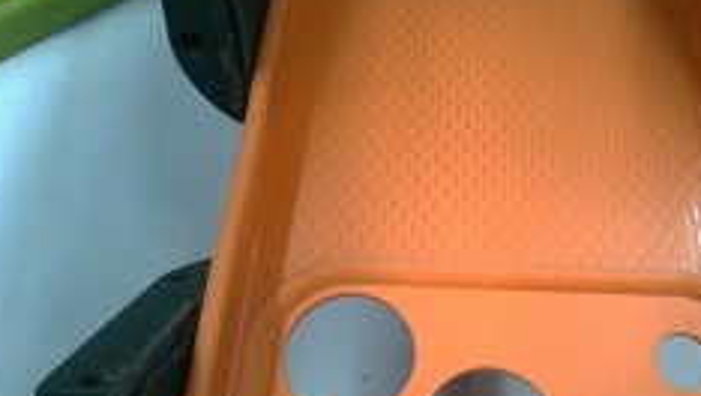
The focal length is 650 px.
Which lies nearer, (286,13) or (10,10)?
(286,13)

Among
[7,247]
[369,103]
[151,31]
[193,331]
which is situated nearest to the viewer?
[193,331]

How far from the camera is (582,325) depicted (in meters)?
0.08

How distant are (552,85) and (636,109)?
13mm

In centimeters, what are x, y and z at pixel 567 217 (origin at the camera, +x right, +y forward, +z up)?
(2.9, 8.3, -0.3)

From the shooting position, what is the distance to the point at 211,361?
0.230 feet

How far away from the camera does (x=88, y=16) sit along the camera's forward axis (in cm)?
20.6

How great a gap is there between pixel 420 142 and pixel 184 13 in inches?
1.31

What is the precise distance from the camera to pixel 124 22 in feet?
0.67

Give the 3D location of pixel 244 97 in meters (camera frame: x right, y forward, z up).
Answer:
(-0.014, 0.090, 0.013)

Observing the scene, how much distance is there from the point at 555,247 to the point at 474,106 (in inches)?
0.95

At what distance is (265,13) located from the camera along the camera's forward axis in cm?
9.2

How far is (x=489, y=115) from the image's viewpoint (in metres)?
0.09

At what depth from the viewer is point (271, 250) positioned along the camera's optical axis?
3.25 inches

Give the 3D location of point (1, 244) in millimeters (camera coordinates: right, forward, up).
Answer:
(-86, 176, -12)

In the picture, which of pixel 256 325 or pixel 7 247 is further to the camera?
pixel 7 247

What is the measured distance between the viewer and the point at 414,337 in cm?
7.7

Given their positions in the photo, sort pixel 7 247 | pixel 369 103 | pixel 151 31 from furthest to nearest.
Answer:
pixel 151 31
pixel 7 247
pixel 369 103

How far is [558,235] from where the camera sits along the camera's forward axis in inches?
3.22

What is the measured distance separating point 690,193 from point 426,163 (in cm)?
3.6

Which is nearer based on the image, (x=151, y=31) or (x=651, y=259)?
(x=651, y=259)

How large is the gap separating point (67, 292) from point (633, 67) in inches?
5.53

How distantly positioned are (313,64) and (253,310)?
38 mm
